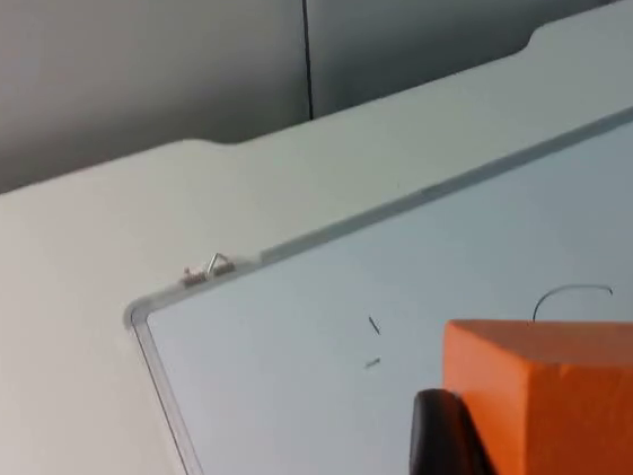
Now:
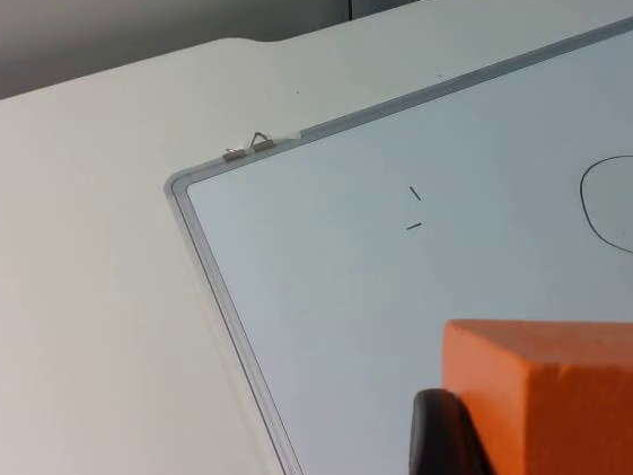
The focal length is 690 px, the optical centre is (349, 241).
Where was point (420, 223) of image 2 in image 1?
[378, 360]
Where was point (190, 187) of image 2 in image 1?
[149, 316]
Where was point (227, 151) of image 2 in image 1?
[186, 274]
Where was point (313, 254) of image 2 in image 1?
[272, 395]
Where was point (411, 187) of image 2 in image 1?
[370, 318]
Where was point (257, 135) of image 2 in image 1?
[218, 257]
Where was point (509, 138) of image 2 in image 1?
[464, 263]
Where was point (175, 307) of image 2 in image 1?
[134, 455]
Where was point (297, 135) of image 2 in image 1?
[257, 257]
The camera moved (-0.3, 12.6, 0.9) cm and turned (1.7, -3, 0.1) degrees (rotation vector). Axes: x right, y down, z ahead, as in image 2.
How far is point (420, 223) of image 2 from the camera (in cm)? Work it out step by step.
In image 1: (378, 360)
Lens distortion: small
With the camera's turn undone = (378, 360) rotated by (-1.7, 3, -0.1) degrees = (415, 382)
Disparity in y = 382 - 223 = 159 px
Pixels from centre = 382 - 241 = 141 px
Depth = (focal length * move down - pixels from centre * move ahead) / disparity = (690 * 12.6 - 141 * 0.9) / 159 = (8694 - 126.9) / 159 = 8567.1 / 159 = 53.9 cm
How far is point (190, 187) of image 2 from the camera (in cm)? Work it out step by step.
In image 1: (149, 316)
Lens distortion: small
With the camera's turn undone = (149, 316) rotated by (-1.7, 3, -0.1) degrees = (187, 336)
Disparity in y = 336 - 187 = 149 px
Pixels from centre = 336 - 241 = 95 px
Depth = (focal length * move down - pixels from centre * move ahead) / disparity = (690 * 12.6 - 95 * 0.9) / 149 = (8694 - 85.5) / 149 = 8608.5 / 149 = 57.8 cm
